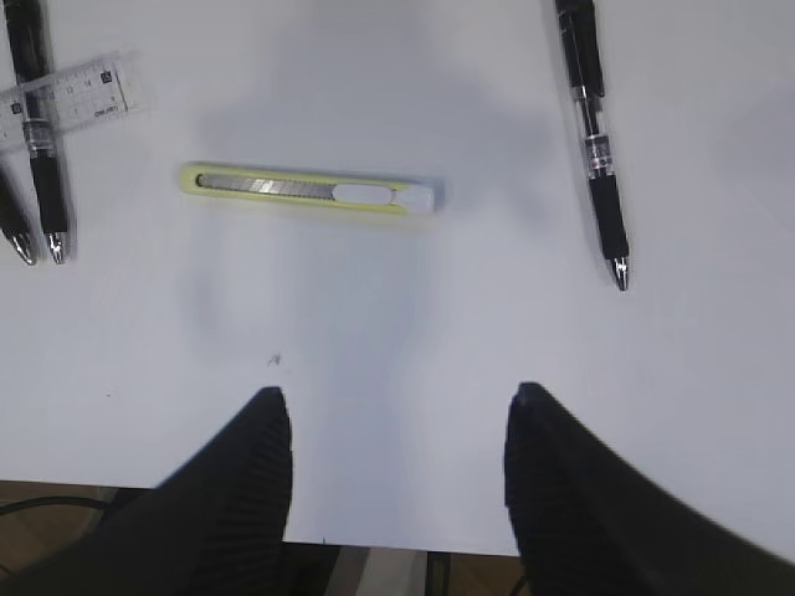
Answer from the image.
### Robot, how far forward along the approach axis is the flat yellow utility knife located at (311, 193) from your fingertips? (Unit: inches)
7

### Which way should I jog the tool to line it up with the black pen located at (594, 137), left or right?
right

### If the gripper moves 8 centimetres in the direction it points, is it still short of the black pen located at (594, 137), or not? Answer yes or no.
Yes

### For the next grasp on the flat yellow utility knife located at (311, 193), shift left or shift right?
left

